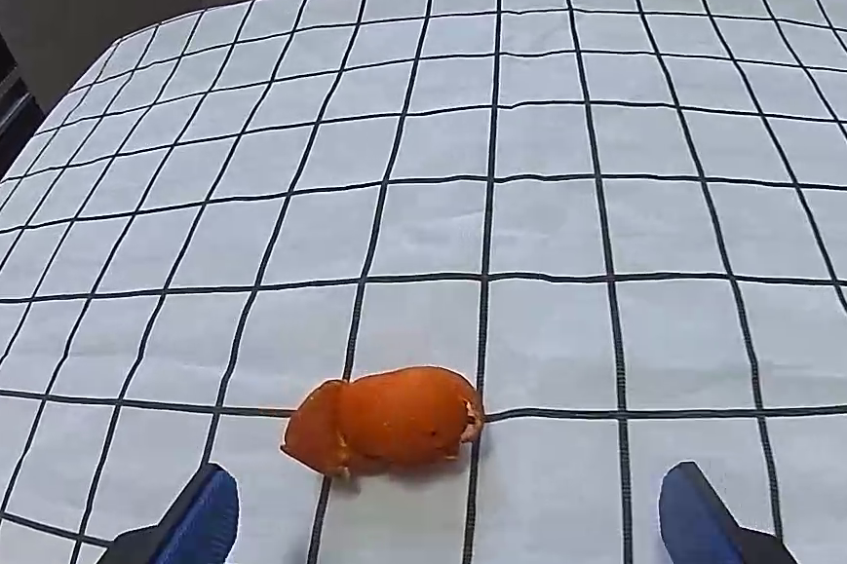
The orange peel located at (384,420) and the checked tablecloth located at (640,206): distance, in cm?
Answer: They're about 11.8 cm apart.
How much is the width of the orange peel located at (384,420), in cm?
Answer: Just about 2.5 cm.
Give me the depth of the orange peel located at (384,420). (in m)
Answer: About 0.139 m.
